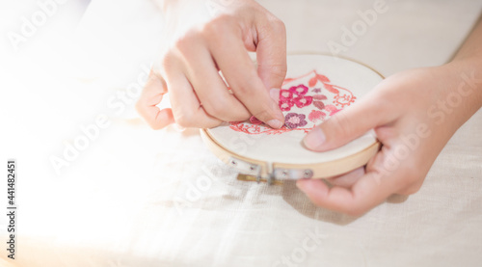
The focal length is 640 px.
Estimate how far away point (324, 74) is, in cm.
60.8
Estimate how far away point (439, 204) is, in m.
0.526
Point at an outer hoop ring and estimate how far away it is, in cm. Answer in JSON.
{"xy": [313, 168], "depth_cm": 49.7}
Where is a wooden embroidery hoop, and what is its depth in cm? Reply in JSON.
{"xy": [287, 168], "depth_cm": 50.1}
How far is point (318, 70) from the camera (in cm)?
61.3
